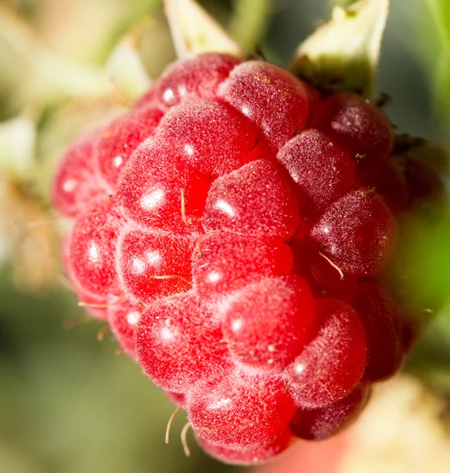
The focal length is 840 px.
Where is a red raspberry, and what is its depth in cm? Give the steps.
Pixel: (244, 249)
Edges: (178, 63), (314, 438)
Span in pixels = sqrt((314 - 178)**2 + (438 - 63)**2) = 399 px
Physical span ~ 1.8 cm
Distance = focal length * physical span / span in pixels = 840 * 1.8 / 399 = 3.8 cm
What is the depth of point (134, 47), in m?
0.050
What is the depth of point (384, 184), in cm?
4.2
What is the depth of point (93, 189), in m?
0.043
